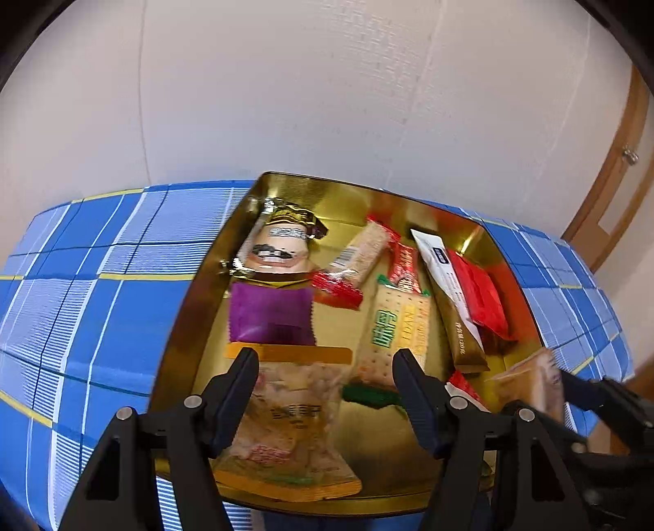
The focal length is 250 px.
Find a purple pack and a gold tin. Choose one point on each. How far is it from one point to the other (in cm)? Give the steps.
Purple pack: pixel (269, 312), depth ~ 16.4 cm
Gold tin: pixel (191, 294), depth ~ 13.9 cm
Difference across the image ~ 4.6 cm
Depth difference = 16.4 - 13.9 = 2.5 cm
Total distance = sqrt(difference across the image**2 + depth difference**2) = sqrt(4.6**2 + 2.5**2) = 5.2 cm
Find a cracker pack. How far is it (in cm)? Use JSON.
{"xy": [394, 331], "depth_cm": 17.6}
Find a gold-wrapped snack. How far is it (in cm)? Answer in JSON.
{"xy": [282, 244], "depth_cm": 20.8}
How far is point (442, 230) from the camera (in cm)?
28.0
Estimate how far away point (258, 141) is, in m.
0.302
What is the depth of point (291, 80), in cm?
24.4
